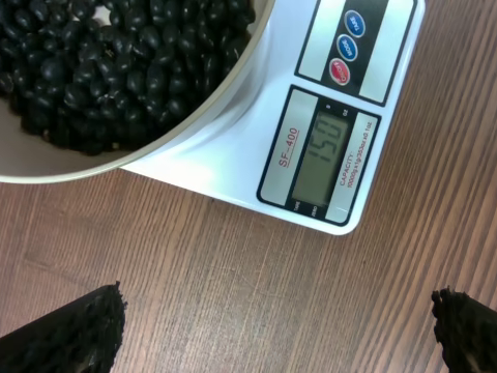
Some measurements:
Does the extended centerline of the gripper come within 3 centimeters of the display seen at [320, 155]? (yes/no)
=> Yes.
Compute the depth of the display seen at [320, 155] in camera coordinates. [cm] Round it.
=> 19 centimeters.
